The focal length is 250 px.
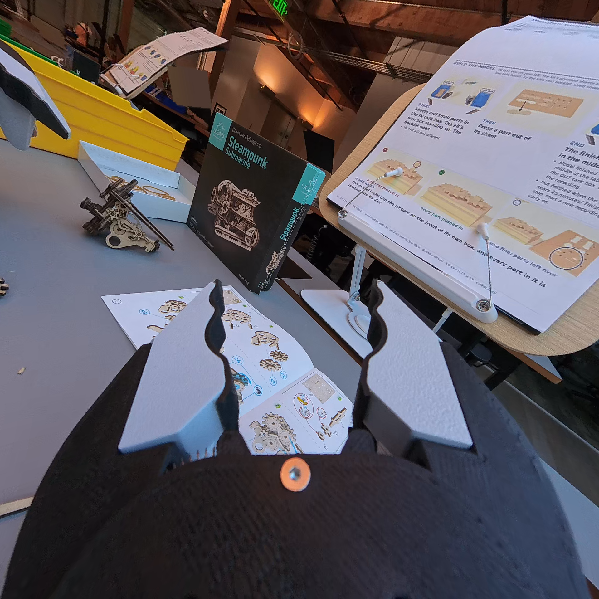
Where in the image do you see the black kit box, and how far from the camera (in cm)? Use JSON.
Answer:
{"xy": [252, 207], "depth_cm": 32.0}

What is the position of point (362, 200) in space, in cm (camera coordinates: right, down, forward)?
(8.4, -13.1, 33.4)

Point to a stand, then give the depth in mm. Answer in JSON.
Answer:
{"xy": [412, 260], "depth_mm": 272}

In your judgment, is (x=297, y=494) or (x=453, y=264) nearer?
(x=297, y=494)

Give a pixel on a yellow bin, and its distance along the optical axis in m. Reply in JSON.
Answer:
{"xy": [97, 119], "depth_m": 0.406}

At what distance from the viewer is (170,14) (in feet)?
15.885

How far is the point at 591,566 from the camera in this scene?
226mm

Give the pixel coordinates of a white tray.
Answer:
[142,180]

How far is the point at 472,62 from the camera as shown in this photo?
320mm

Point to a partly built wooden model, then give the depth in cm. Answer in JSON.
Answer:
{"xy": [119, 220], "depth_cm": 26.9}

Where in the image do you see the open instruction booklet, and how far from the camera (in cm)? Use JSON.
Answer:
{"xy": [259, 356], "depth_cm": 23.3}

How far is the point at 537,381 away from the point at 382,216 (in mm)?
4669

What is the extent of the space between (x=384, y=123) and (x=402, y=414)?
1.369ft

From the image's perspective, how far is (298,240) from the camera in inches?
93.92

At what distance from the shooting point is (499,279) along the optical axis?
0.810 ft

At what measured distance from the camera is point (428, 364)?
0.079 meters

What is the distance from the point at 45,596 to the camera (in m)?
0.039

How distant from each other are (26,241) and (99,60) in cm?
591.8

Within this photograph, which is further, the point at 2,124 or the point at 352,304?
the point at 352,304

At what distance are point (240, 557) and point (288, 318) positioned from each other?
0.942ft

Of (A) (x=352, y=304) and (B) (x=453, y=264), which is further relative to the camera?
(A) (x=352, y=304)

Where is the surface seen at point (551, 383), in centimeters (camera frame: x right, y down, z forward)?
(370.5, 123.4, 370.1)

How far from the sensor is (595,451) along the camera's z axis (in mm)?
2574
